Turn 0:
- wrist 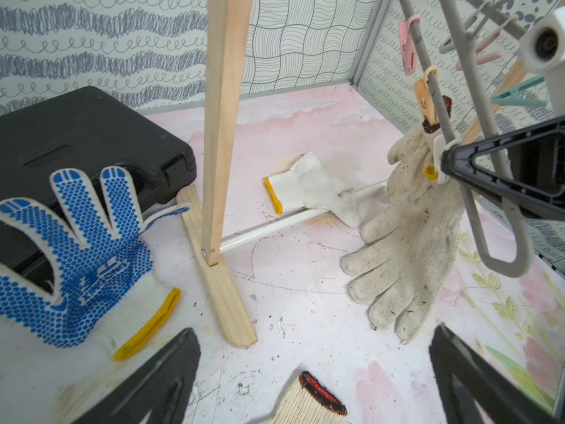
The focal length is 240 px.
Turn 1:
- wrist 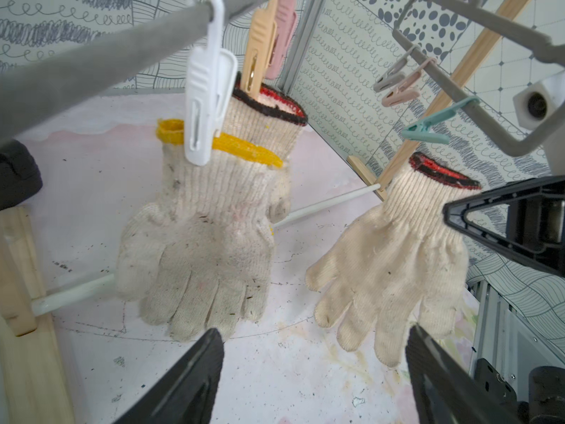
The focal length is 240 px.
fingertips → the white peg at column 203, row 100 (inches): 4
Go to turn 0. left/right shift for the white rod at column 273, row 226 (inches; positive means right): -2
